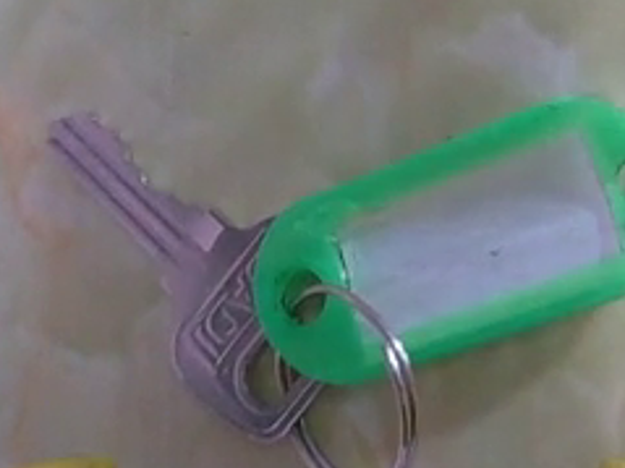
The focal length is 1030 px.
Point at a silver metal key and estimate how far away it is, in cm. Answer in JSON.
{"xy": [200, 252], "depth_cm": 13.0}
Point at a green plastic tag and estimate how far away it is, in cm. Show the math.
Position in the image: (537, 215)
Opposite edges: (433, 147), (499, 337)
Span in the image = √((499 − 433)² + (337 − 147)²) = 201 px
Physical span ≈ 2.2 cm
Depth = focal length × physical span ÷ span in the image = 1030 × 2.2 ÷ 201 = 11.3 cm
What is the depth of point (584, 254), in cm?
10.7
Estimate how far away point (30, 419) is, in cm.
13.9
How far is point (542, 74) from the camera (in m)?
0.112
